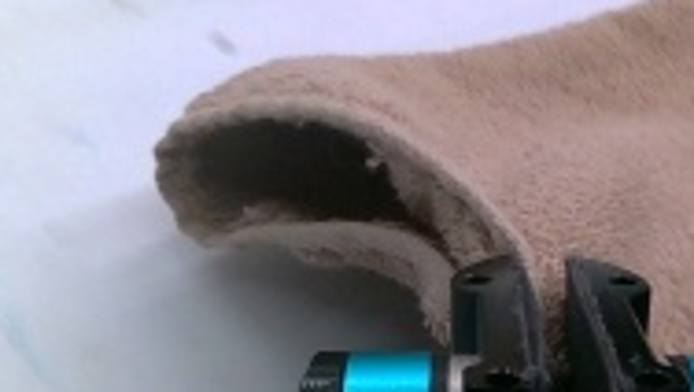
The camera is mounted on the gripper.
the surface at (75, 120)-the surface at (212, 379) closer to camera: the surface at (212, 379)
the surface at (156, 68) or the surface at (249, 194) in front: the surface at (249, 194)
Distance (the surface at (57, 171), the surface at (119, 101)): 3.1 cm
the surface at (204, 271) depth from viewpoint: 20.1 cm
distance from camera to the surface at (119, 101): 24.0 cm
camera-to-surface at (57, 171) distance: 21.8 cm
true distance the surface at (249, 194) to the surface at (75, 120): 7.3 cm
